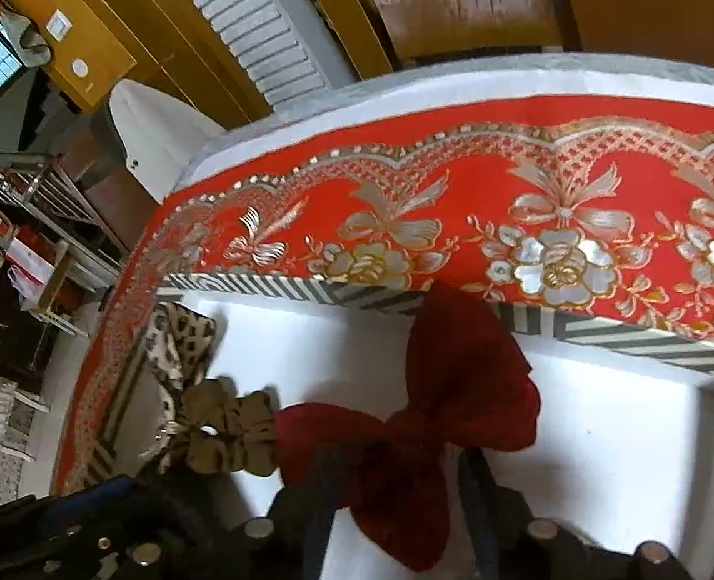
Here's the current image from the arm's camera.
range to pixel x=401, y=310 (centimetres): 16.5
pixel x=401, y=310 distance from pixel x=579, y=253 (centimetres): 9.5
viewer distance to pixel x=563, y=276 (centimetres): 16.5
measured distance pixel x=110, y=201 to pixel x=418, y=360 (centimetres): 104.7
